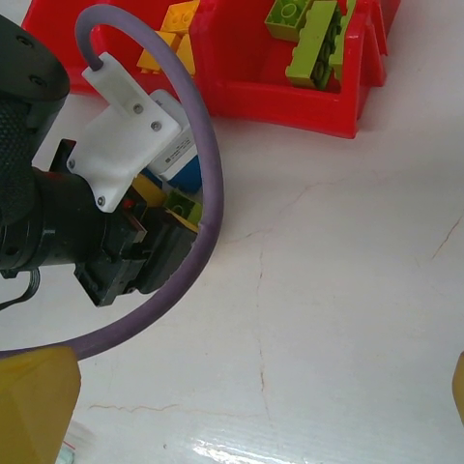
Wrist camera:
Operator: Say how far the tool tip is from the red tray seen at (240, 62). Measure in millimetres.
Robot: 270 millimetres
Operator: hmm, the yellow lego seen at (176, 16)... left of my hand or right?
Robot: left
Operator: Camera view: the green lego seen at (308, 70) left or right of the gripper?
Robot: right
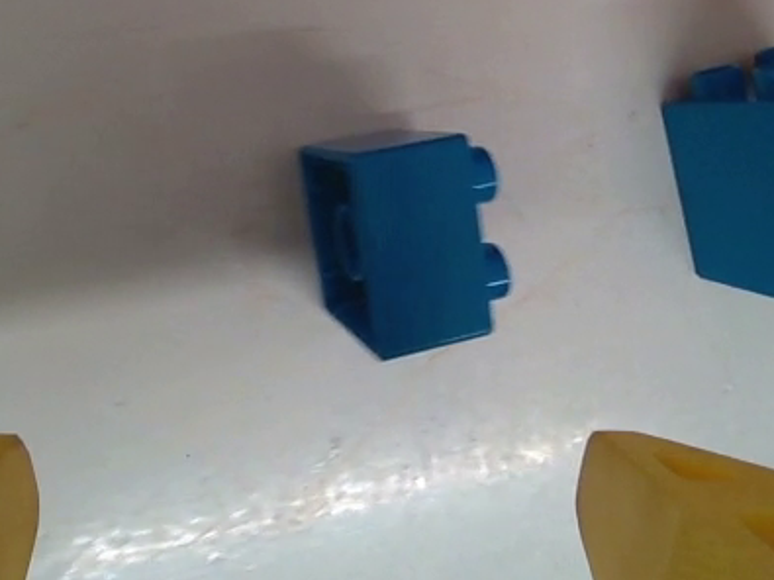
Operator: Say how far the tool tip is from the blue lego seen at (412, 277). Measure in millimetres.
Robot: 35 millimetres
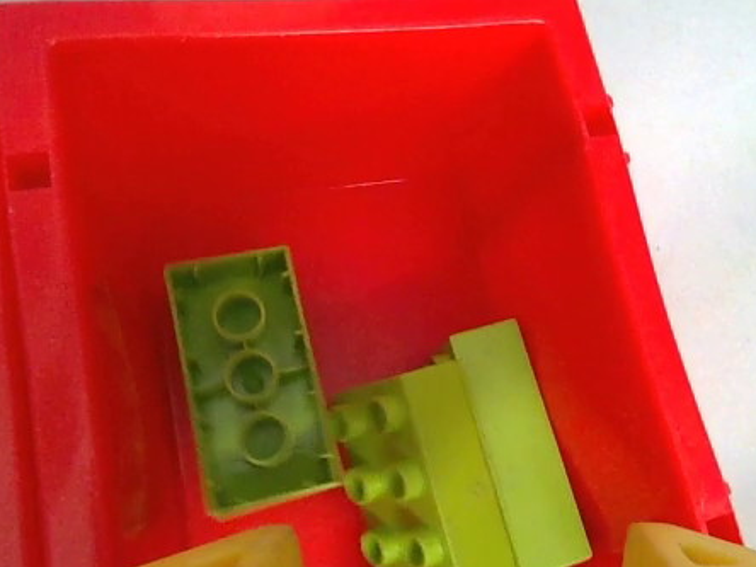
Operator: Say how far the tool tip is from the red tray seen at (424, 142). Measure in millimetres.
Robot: 127 millimetres
